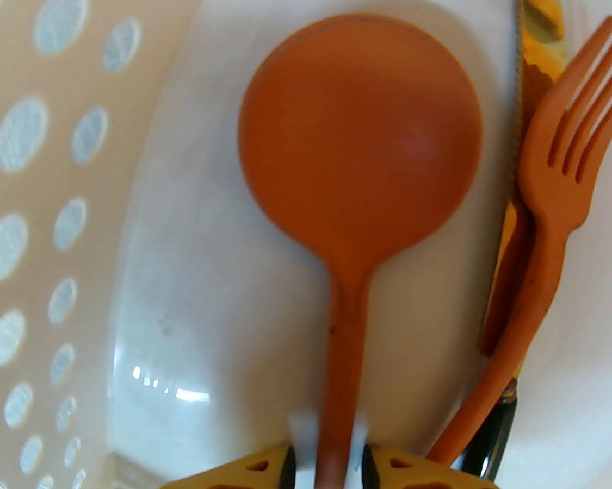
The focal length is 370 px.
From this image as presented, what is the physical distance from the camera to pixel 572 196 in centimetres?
6.3

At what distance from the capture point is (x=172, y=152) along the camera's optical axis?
69 mm

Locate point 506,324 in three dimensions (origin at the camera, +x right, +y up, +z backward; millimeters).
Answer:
(45, -18, -72)

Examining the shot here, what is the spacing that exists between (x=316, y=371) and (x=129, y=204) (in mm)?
56

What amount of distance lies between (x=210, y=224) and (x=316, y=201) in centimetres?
2.2

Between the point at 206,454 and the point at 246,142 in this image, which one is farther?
the point at 206,454

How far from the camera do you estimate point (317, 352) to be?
0.078m

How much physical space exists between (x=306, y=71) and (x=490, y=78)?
0.127 ft

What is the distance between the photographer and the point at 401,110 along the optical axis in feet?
0.207

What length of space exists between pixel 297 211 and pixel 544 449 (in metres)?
0.109

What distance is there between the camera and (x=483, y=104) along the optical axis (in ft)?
0.213

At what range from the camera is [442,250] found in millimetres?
73

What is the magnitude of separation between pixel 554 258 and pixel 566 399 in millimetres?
52

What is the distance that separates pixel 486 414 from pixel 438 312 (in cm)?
2.8

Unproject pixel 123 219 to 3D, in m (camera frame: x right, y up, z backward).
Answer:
(-0.039, 0.006, -0.071)

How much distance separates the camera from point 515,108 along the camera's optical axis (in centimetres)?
6.4

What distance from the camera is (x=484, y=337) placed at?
0.244 feet

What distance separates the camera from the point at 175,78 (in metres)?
0.066

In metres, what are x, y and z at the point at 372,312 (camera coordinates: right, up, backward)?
(0.014, -0.014, -0.076)
